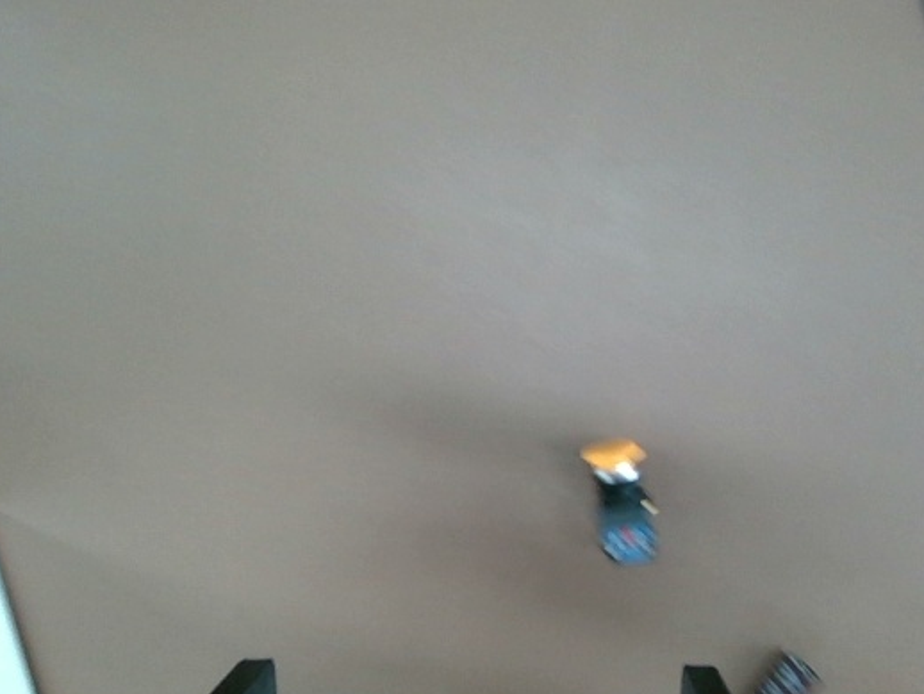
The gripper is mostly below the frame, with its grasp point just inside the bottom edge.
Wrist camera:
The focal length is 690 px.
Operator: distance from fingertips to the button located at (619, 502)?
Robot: My estimate: 317 mm.
